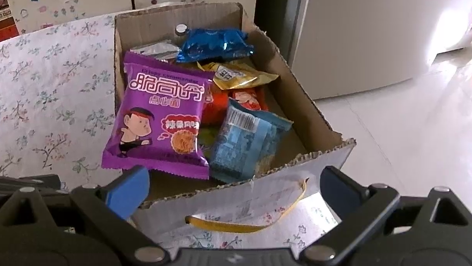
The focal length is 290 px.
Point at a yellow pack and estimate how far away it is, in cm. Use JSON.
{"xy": [238, 75], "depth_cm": 33.7}
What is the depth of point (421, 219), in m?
0.063
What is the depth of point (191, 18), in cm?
41.1
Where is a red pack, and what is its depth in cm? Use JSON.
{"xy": [249, 98], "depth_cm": 31.9}
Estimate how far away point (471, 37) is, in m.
1.038
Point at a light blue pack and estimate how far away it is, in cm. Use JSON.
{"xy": [246, 143], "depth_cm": 27.9}
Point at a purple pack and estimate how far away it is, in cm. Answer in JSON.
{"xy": [160, 115], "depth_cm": 25.0}
